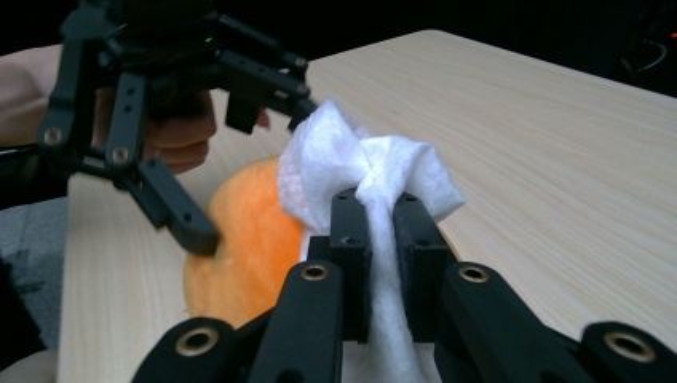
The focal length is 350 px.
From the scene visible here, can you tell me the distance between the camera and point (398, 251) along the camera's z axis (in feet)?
0.283

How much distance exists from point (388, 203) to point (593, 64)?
5.544 ft

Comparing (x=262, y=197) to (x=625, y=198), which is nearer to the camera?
(x=262, y=197)

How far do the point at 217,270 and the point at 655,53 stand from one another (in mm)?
1950

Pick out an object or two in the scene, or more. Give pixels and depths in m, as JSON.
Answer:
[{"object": "fruit", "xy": [240, 232], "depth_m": 0.121}, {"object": "crumpled white wipe", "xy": [336, 160], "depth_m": 0.097}]

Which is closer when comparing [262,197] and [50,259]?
[262,197]

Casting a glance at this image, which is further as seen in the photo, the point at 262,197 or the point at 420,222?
the point at 262,197

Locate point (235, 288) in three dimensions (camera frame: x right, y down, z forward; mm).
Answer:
(-33, 31, 112)

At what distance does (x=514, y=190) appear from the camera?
286 mm

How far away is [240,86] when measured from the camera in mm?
182

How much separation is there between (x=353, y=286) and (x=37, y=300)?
138.2 centimetres

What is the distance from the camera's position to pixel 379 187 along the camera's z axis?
0.097 meters

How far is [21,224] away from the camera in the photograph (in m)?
1.336

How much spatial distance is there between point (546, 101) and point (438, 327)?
1.358 ft

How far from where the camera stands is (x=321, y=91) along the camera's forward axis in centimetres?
46.7

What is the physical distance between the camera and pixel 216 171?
1.133ft

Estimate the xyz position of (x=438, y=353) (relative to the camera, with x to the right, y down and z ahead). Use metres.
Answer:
(0.021, 0.034, 0.072)

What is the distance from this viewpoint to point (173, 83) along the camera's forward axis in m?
0.171
